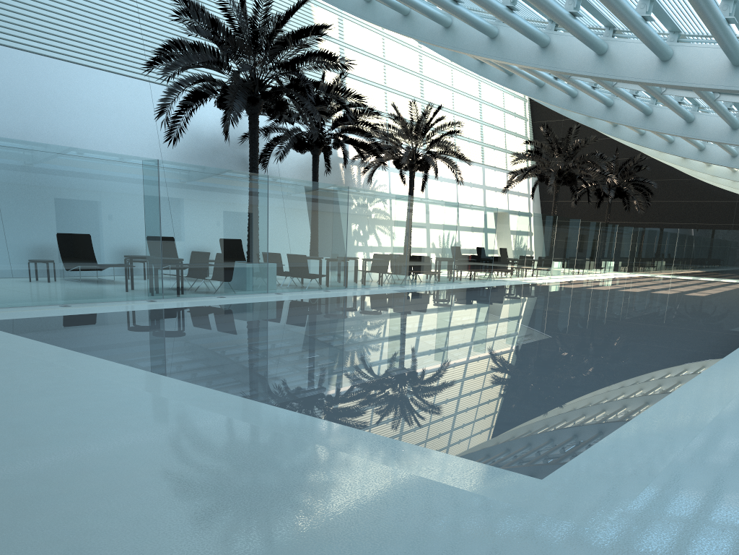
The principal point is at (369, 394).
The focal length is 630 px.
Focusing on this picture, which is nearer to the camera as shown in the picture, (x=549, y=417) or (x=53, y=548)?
(x=53, y=548)

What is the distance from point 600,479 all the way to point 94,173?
10.5 meters

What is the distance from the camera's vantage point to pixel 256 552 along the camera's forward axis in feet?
9.16

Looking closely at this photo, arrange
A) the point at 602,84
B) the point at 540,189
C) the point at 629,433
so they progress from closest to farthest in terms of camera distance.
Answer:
the point at 629,433
the point at 602,84
the point at 540,189

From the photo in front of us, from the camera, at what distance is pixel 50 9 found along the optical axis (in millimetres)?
16882

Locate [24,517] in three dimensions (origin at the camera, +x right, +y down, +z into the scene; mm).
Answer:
(-1654, 590, 3020)

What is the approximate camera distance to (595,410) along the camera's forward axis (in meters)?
5.68

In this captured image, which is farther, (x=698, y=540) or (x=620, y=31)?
(x=620, y=31)

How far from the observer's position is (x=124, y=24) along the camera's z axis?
60.9 feet

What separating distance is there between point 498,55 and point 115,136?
12370 mm

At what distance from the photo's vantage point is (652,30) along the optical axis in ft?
26.4

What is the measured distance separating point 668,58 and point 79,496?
9.65 m

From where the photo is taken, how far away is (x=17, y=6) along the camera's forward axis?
1621 cm

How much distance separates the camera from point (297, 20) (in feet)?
79.7

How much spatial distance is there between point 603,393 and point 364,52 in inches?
1025

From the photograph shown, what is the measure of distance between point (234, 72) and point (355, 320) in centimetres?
788

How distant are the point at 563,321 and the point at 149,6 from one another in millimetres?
16387

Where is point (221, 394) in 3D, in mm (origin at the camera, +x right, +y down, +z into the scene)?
(-1316, 2, 5610)

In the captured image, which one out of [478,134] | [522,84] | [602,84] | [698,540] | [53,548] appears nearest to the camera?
[53,548]

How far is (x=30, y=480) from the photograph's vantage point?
3.46 metres

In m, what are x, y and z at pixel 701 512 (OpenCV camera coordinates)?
(1.82, 0.64, 3.44)

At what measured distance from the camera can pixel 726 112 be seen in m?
12.3
